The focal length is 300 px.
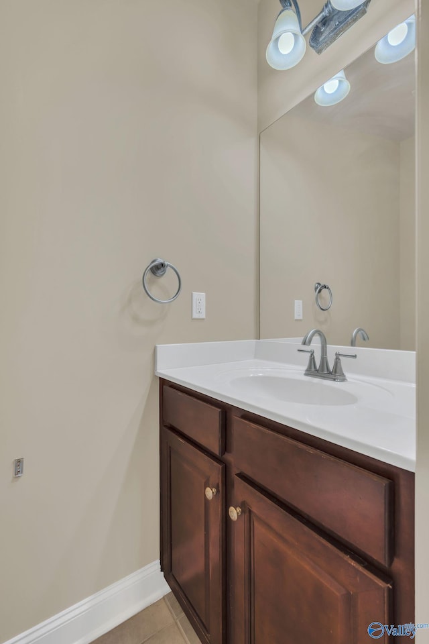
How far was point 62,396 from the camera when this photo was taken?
105 centimetres

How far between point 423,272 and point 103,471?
1.18m

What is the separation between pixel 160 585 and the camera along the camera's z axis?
1229 mm

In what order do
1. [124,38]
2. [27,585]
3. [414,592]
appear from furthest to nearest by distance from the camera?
[124,38]
[27,585]
[414,592]

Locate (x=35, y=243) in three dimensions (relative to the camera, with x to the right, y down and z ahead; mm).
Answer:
(-590, -259, 1001)

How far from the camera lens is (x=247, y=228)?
5.07ft

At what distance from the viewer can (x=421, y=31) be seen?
396mm

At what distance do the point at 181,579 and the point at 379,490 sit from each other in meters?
0.96

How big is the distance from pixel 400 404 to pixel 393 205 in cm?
69

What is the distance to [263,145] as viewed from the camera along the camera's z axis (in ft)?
5.13

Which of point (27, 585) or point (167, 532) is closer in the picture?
point (27, 585)

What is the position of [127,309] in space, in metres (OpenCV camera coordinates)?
(-0.34, -0.05, 1.18)

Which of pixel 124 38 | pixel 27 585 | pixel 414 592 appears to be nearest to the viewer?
pixel 414 592

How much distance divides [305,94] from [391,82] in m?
0.39

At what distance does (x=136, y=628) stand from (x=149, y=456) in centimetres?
58

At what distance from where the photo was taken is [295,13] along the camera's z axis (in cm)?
119

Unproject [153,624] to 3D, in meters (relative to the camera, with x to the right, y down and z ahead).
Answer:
(-0.22, 1.11, 1.11)

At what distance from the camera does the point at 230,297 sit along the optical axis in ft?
4.86

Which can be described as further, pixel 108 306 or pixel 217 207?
pixel 217 207

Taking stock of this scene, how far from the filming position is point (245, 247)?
1.54 m

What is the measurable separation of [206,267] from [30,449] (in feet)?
3.15

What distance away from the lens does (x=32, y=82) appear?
0.99 m
